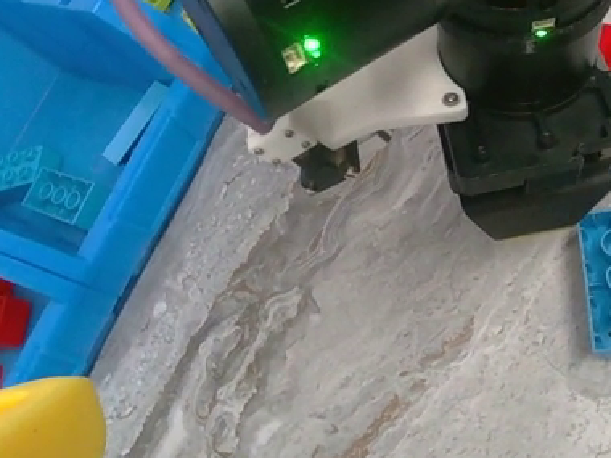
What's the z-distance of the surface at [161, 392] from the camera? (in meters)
0.398 metres

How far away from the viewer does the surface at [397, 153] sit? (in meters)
0.368 metres

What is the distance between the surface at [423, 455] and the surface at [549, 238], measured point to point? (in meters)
0.121 metres

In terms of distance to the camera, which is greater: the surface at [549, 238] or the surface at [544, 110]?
The surface at [549, 238]

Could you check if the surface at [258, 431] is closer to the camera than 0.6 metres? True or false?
True

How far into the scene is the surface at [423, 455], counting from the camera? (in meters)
0.303 metres

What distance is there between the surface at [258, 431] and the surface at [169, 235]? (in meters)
0.150 metres

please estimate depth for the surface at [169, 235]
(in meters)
0.440 metres

